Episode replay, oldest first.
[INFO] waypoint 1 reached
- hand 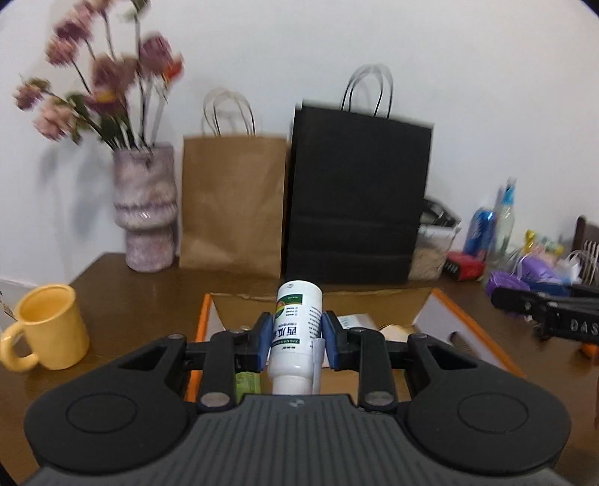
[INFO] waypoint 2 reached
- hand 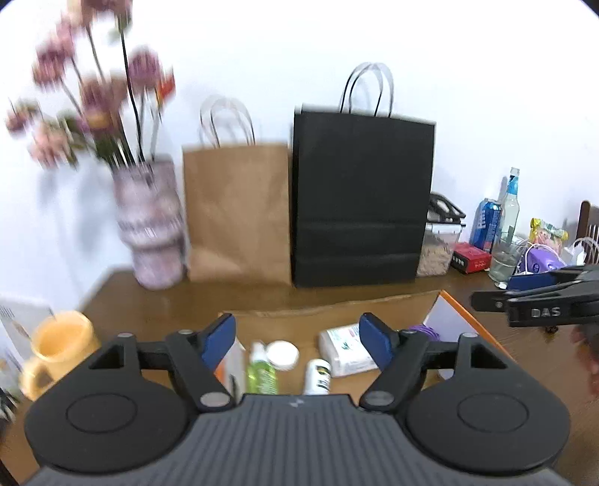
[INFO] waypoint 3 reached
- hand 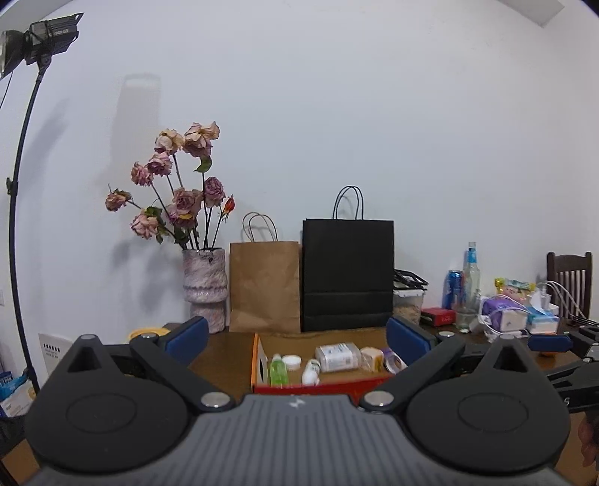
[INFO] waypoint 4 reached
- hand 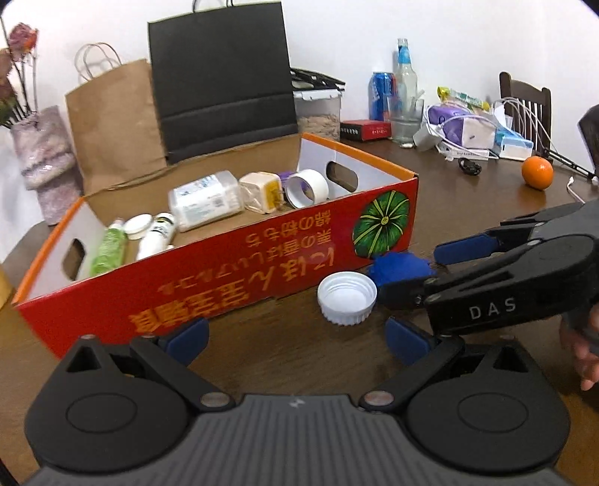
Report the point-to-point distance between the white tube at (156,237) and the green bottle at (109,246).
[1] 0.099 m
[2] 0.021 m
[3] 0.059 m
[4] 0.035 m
3
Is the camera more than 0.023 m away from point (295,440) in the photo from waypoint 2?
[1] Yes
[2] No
1
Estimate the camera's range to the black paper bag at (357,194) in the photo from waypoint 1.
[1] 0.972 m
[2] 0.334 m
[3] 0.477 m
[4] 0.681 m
3
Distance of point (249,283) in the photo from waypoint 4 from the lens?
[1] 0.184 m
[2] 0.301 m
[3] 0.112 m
1
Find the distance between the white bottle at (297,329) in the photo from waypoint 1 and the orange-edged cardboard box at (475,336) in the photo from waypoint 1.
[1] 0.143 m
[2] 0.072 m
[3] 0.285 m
3
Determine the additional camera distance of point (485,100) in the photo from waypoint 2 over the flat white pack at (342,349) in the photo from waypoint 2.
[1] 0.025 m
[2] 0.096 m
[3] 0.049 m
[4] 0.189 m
4
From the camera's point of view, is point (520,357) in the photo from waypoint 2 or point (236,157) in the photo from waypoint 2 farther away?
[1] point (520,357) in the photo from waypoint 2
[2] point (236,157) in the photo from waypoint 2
2
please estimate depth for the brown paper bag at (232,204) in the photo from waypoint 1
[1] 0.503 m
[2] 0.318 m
1
